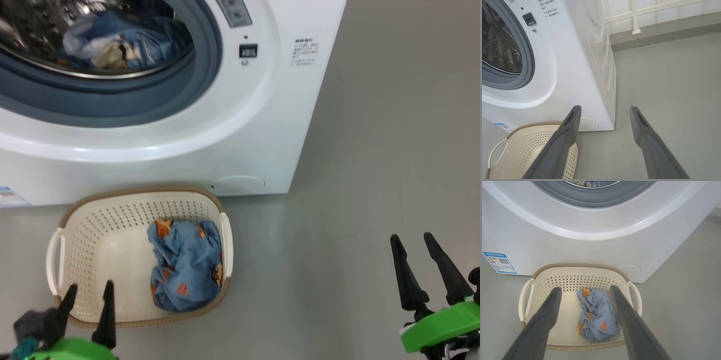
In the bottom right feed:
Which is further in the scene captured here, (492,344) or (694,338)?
(694,338)

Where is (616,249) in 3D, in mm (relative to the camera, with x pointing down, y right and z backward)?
(-61, 42, -359)

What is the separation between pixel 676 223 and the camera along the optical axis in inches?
12.03

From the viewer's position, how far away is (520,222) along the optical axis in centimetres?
25.7

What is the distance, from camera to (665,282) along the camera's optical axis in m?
0.597

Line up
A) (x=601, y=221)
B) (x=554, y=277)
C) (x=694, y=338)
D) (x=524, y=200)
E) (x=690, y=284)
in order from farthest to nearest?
(x=690, y=284) → (x=694, y=338) → (x=554, y=277) → (x=601, y=221) → (x=524, y=200)

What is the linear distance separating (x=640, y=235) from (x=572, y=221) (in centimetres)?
17.4

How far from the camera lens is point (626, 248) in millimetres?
358

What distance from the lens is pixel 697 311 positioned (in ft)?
1.780

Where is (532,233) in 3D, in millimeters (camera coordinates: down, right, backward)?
(-91, -170, -283)

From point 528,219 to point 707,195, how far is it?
1.252ft

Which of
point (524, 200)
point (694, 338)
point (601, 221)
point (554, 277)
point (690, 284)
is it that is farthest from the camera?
point (690, 284)

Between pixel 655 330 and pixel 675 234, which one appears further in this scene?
pixel 655 330

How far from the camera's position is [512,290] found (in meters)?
0.398

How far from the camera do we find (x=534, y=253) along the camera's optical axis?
0.338 m

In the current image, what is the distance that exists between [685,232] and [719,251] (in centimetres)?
80.8

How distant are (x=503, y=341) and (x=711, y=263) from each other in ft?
3.503

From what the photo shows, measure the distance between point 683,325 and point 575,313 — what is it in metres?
0.408

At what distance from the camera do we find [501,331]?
32.5 centimetres

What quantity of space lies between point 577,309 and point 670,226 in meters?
0.362

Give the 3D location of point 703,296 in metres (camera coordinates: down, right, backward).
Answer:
(0.120, 0.465, -0.599)

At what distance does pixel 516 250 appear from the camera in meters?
0.321

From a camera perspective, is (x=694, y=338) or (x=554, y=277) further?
(x=694, y=338)
